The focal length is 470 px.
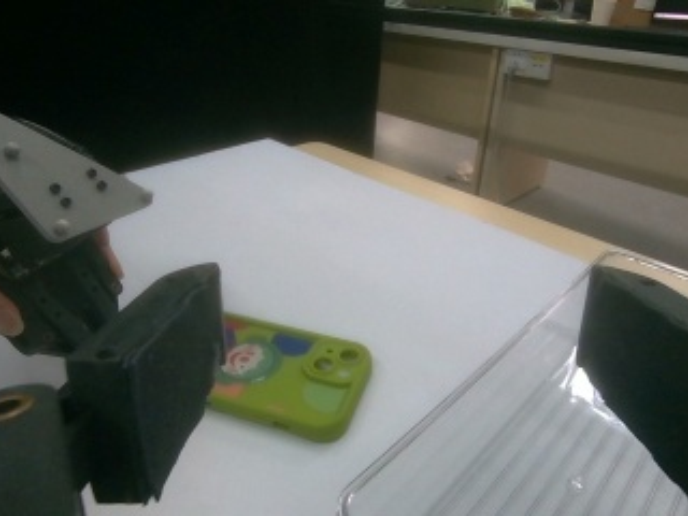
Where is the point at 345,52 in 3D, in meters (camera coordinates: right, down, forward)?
(0.005, -0.663, 1.508)

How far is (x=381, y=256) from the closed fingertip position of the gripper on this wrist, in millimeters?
326

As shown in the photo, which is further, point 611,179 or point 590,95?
point 611,179

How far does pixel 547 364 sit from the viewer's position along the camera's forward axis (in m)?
0.316

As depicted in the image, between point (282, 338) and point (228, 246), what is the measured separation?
0.164 m

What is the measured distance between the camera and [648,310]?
8.0 centimetres

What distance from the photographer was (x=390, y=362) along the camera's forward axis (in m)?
0.318

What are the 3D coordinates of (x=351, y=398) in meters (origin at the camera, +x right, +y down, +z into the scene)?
(0.005, 0.083, 0.275)

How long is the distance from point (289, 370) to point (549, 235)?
0.362m

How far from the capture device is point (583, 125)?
1539mm

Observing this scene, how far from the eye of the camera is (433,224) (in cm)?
49.5

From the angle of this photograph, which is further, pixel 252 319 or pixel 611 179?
pixel 611 179

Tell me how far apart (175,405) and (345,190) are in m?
0.507

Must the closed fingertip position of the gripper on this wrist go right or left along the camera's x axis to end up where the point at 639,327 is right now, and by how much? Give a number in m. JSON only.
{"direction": "right", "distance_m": 0.040}

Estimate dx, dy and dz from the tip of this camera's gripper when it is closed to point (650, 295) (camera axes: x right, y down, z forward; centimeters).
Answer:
(4.3, 0.0, -2.9)

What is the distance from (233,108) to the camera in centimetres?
134.5

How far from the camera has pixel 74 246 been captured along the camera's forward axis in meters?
0.255

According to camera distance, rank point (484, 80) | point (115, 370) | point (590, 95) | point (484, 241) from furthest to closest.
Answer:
1. point (484, 80)
2. point (590, 95)
3. point (484, 241)
4. point (115, 370)

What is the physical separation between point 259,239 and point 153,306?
0.391m

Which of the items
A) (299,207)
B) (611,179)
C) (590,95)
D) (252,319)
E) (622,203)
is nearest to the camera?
(252,319)

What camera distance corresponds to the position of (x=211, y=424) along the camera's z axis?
27.4 centimetres

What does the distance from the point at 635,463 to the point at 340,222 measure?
332 mm

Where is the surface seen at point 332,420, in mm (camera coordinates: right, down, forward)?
(-6, 91, 261)

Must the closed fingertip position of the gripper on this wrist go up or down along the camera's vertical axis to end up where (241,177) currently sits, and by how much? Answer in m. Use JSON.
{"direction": "up", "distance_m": 0.109}

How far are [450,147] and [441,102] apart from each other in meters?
0.855

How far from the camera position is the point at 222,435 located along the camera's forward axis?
267 millimetres

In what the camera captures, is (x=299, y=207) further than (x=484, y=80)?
No
